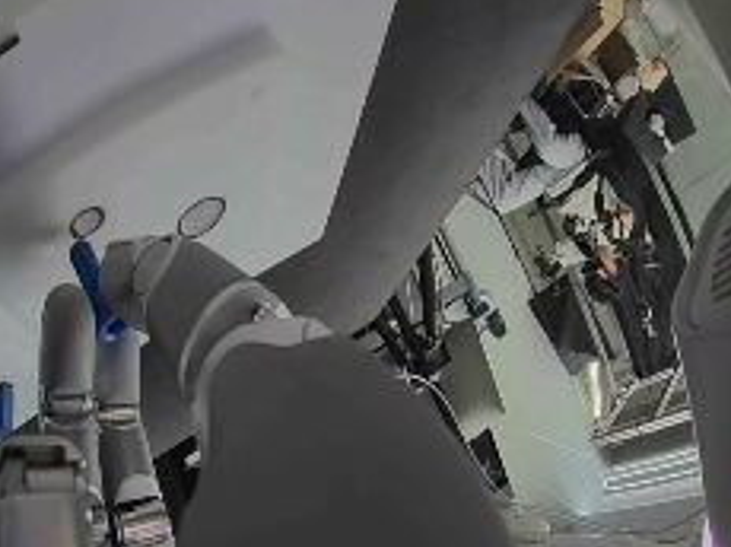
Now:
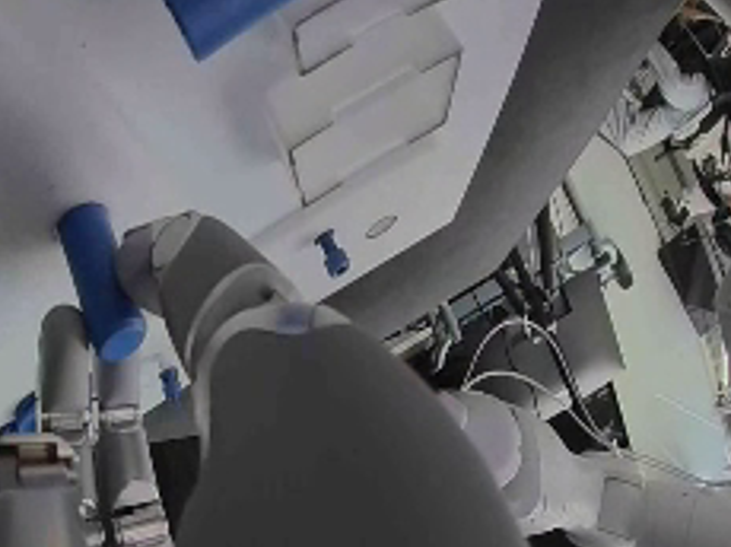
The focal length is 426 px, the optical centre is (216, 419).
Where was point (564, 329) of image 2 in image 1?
[445, 378]
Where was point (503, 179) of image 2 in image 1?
[388, 186]
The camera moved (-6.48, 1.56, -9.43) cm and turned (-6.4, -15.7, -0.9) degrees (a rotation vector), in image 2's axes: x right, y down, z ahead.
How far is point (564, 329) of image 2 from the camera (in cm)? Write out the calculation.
Match in image 1: (445, 378)
Lens distortion: too large to triangulate
Depth ≈ 125.7 cm
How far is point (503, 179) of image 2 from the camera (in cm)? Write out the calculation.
Match in image 1: (388, 186)
Lens distortion: too large to triangulate
Depth ≈ 29.7 cm
